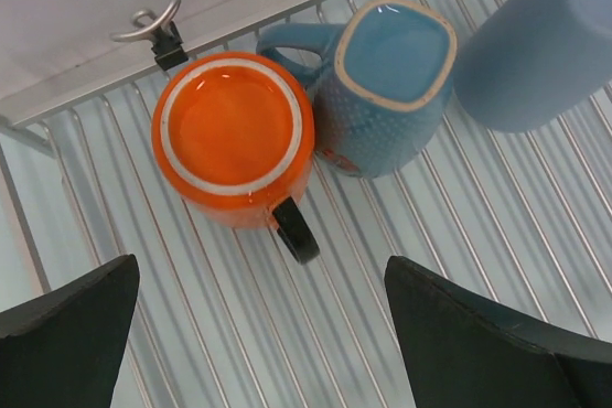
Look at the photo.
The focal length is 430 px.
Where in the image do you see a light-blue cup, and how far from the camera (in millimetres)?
(546, 42), 206mm
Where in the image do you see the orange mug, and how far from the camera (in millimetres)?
(232, 136), 213mm
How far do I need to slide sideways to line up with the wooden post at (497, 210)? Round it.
I don't see a wooden post.
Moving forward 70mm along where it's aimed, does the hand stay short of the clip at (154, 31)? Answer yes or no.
Yes.
